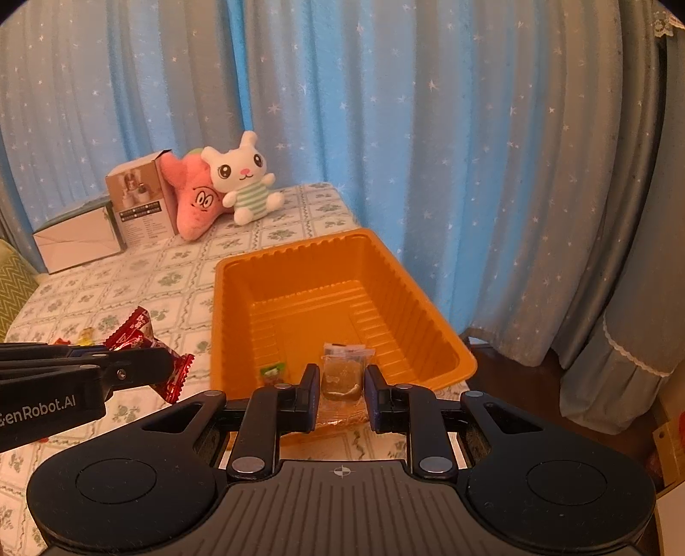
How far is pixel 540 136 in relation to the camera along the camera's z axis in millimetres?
719

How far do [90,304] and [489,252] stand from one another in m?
1.126

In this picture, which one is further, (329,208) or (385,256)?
(329,208)

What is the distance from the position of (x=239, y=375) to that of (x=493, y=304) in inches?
43.08

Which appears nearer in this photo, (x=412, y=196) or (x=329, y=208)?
(x=329, y=208)

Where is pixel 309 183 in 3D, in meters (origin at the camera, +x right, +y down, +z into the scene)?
(-0.086, -0.304, 0.825)

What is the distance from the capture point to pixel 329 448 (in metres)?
0.261

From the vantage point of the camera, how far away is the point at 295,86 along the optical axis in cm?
65.4

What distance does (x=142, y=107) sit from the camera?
68.8cm

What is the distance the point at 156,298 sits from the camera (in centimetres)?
45.8

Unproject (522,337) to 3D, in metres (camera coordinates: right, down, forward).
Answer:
(0.715, 0.163, 1.118)

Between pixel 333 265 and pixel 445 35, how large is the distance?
65.0cm

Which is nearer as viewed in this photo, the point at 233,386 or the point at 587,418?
the point at 233,386

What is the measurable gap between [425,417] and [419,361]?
0.241m

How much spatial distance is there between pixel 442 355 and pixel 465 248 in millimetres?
795

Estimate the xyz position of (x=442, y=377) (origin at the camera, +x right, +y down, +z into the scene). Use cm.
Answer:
(7.7, 6.3, 23.2)

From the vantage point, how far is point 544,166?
76.3 cm

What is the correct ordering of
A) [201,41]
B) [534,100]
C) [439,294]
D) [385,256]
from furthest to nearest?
[439,294] > [534,100] > [201,41] > [385,256]

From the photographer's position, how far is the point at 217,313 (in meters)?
0.321

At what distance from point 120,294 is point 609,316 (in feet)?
4.498

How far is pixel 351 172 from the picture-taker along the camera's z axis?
2.797 feet

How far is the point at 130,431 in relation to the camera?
60mm

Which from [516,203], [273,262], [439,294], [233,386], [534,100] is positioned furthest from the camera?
[439,294]
